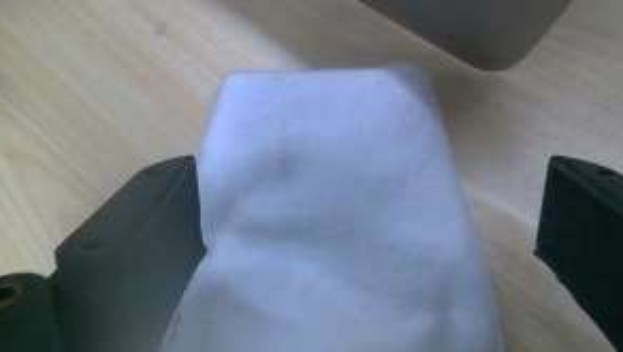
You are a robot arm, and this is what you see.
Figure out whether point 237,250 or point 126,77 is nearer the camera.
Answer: point 237,250
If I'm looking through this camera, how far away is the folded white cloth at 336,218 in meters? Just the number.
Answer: 0.124
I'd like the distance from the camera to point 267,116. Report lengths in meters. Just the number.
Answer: 0.145
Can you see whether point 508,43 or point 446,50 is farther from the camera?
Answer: point 446,50
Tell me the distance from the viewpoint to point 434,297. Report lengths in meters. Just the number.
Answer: 0.106
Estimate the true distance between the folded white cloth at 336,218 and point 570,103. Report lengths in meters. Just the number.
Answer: 0.077
